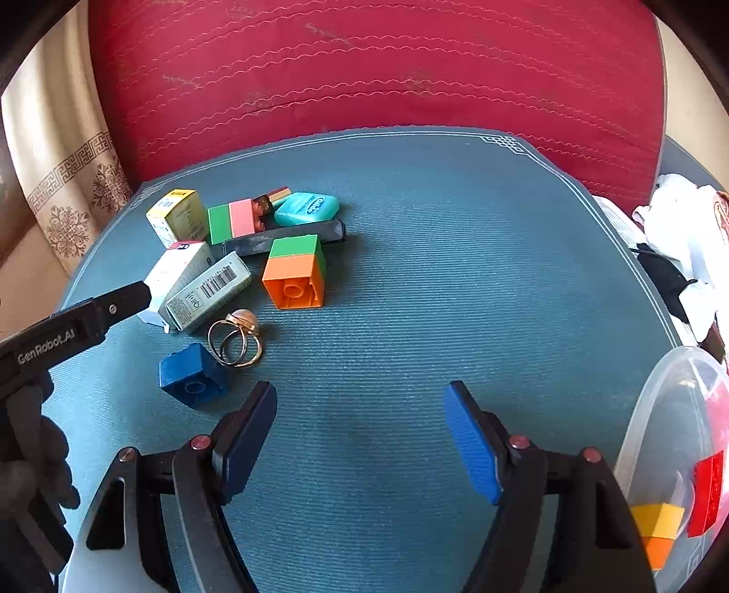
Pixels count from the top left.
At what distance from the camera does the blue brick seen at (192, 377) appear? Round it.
Approx. 0.13 metres.
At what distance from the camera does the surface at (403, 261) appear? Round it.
Approx. 0.20 metres.
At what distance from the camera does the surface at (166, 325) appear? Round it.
Approx. 0.18 metres.
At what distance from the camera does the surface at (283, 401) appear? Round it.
Approx. 0.15 metres.
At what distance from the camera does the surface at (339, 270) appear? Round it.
Approx. 0.20 metres.
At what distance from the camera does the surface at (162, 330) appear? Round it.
Approx. 0.18 metres.
